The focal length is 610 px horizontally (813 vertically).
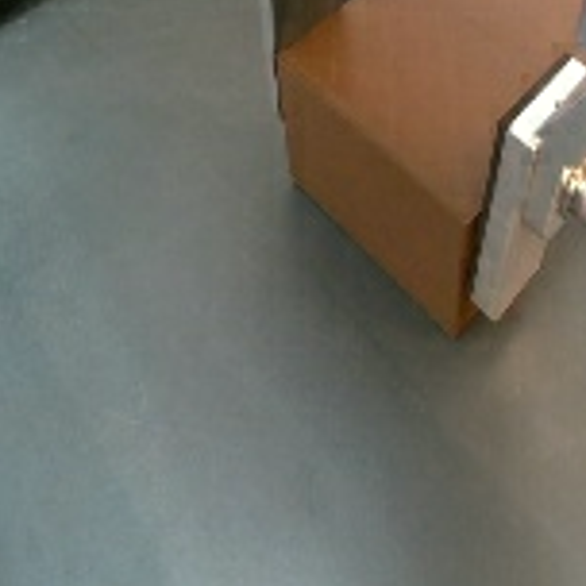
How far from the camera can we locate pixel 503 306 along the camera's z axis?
13.9cm

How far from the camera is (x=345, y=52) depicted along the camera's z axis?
16.2 centimetres

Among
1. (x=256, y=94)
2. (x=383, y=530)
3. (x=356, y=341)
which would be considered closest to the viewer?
(x=383, y=530)

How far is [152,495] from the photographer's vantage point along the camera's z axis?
0.428 ft

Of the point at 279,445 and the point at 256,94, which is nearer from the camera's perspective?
the point at 279,445

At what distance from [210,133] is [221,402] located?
7.2 centimetres

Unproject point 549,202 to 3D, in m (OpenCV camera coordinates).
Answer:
(0.050, -0.013, 0.113)

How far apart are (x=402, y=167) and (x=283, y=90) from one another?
46mm

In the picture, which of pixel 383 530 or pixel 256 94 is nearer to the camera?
pixel 383 530

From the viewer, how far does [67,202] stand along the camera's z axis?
17.7cm

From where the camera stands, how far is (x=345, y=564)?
0.387 feet

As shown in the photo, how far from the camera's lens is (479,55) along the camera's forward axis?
0.156 metres

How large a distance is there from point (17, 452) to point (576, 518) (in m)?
0.120

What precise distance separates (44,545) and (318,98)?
0.100 m

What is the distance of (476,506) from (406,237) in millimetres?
53

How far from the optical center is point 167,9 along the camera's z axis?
0.220 metres

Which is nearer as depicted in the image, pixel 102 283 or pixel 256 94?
pixel 102 283

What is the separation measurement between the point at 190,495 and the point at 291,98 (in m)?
0.085

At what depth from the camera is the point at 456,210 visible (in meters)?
0.131

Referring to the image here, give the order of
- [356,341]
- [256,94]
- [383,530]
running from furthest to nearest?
[256,94], [356,341], [383,530]

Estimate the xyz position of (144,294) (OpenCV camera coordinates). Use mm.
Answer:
(-37, 0, 158)

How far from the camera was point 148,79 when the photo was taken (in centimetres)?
20.2

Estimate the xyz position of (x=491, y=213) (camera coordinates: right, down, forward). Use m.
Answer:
(0.042, -0.013, 0.125)
